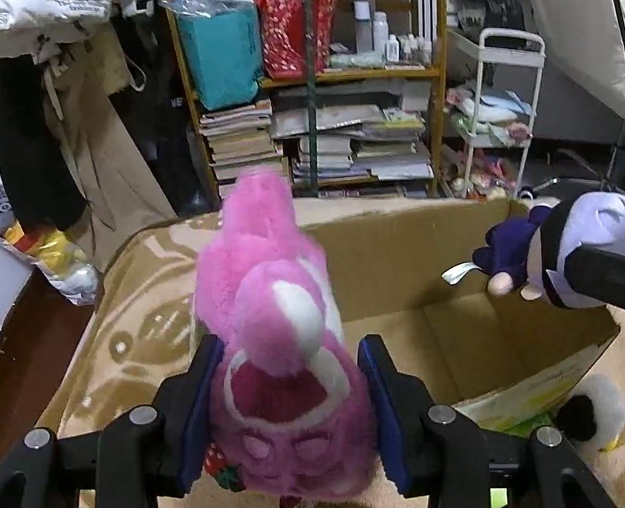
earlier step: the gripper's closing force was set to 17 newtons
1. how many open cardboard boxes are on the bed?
there's one open cardboard box.
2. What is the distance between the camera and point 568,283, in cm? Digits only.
12.7
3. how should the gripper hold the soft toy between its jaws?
squeeze it gently around the middle, just firmly enough that it doesn't slip out.
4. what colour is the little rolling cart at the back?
white
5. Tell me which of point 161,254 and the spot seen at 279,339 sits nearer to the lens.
spot seen at 279,339
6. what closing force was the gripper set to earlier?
17 newtons
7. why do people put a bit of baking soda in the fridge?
it helps soak up bad smells from the food.
